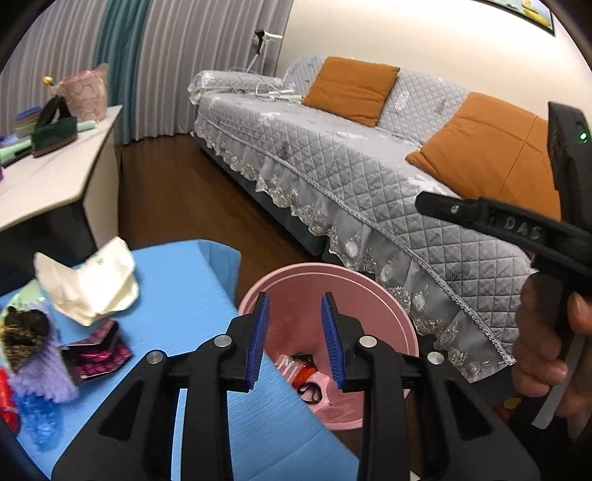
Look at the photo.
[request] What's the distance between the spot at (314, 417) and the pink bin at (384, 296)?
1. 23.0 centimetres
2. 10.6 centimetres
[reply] 1. 23.0 centimetres
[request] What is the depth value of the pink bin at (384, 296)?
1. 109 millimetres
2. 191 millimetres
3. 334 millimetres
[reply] 3. 334 millimetres
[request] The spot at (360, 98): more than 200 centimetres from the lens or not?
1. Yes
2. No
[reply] 2. No
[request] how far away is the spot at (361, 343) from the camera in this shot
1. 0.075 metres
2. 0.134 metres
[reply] 1. 0.075 metres
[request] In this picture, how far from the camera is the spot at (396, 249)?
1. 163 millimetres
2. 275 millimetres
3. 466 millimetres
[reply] 3. 466 millimetres
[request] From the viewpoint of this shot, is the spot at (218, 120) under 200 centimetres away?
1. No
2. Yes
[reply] 2. Yes
